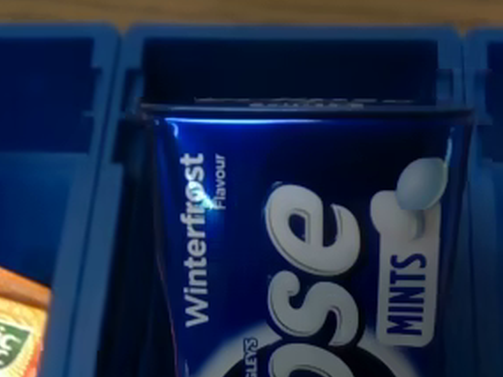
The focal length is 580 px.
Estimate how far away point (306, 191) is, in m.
0.067
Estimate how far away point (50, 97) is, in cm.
19.8
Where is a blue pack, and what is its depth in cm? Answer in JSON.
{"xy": [309, 196], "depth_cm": 6.8}
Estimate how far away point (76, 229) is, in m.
0.152
